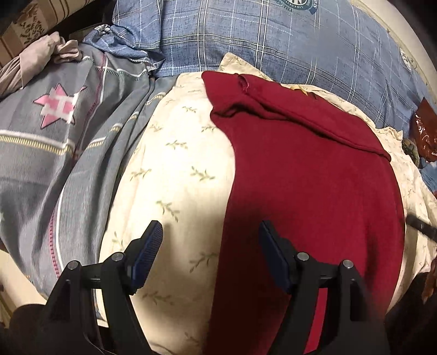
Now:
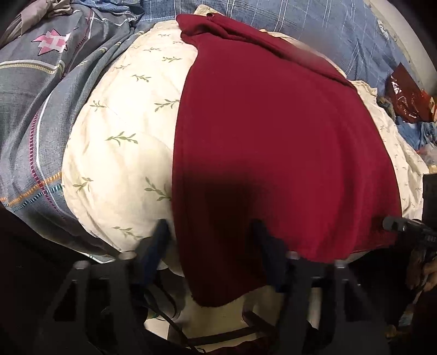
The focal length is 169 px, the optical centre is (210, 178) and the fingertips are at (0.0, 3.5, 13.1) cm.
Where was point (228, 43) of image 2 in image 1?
[267, 126]
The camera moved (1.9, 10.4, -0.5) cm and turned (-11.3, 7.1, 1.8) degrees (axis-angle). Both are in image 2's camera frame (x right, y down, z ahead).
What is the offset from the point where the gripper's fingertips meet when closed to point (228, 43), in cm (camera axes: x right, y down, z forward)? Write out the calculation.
Same point in image 1: (267, 126)
Lens distortion: too large to triangulate
Depth by eye ~ 19.1 cm
Right of the camera ~ 2.7 cm
Down from the camera ~ -20.3 cm
From the fingertips = (right, down, depth) - fingertips = (2.7, -20.3, 19.1) - (0.0, 3.5, 13.1) = (2.7, -23.8, 6.0) cm
Would closing now pinch that exact spot? no
